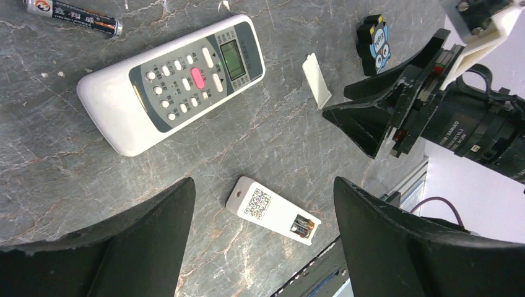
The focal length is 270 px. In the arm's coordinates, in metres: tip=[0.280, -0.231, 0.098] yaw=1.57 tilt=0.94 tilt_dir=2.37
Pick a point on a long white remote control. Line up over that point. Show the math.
Long white remote control: at (145, 96)
Where the gripper would land: (186, 152)
Gap right in the image ≈ -0.033 m
Gap up in the image ≈ 0.046 m
Image right, in the arm's axes = (cos(yaw), sin(yaw)) = (cos(1.57), sin(1.57)) = (0.001, 1.000)
Image up, in the arm's axes = (-sin(yaw), cos(yaw)) = (-1.000, 0.001)
Move = gap right · image right + gap up · image up = -0.033 · (0.001, 1.000) + 0.046 · (-1.000, 0.001) = (-0.046, -0.033) m
Goal = tip + move = (0.280, -0.231) + (-0.046, -0.033) = (0.234, -0.264) m
Distance to move = √((-0.046)² + (-0.033)²) = 0.057 m
Lined up before the move (within 0.02 m)? 0.057 ≥ 0.02, so no
